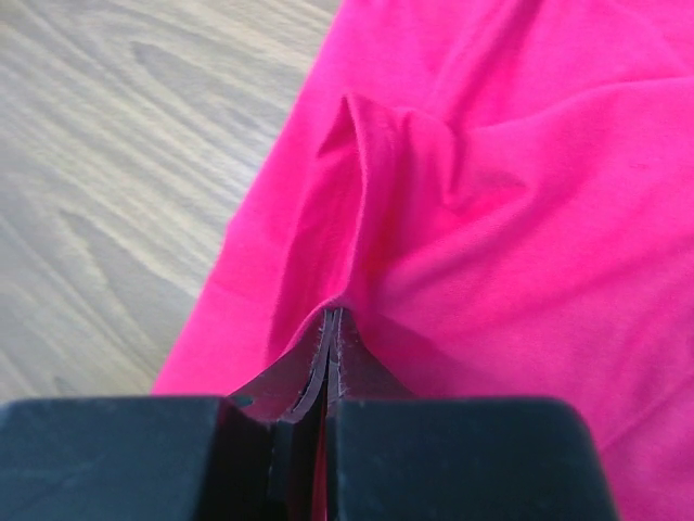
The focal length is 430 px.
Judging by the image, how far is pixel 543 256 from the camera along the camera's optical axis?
5.60 inches

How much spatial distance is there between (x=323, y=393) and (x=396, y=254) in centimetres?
8.3

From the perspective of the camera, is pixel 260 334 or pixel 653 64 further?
pixel 260 334

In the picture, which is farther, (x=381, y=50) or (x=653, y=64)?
(x=381, y=50)

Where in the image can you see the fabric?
(510, 217)

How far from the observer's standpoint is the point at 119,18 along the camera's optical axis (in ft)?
0.717

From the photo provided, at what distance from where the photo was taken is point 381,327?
15.8cm

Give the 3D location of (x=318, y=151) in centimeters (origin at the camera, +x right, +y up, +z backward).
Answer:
(-1.2, 4.2, -16.1)

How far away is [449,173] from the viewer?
0.492 feet

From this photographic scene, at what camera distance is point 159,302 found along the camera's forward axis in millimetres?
200

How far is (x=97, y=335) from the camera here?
0.694 feet

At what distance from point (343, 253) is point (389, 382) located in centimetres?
8.2

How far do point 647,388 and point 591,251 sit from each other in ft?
0.146

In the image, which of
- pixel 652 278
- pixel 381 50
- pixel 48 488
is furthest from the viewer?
pixel 381 50

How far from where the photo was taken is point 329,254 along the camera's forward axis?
16.3 cm

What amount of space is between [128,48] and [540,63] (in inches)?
7.69

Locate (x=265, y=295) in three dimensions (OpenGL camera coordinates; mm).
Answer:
(-34, -13, -175)

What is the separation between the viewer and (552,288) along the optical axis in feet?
0.461
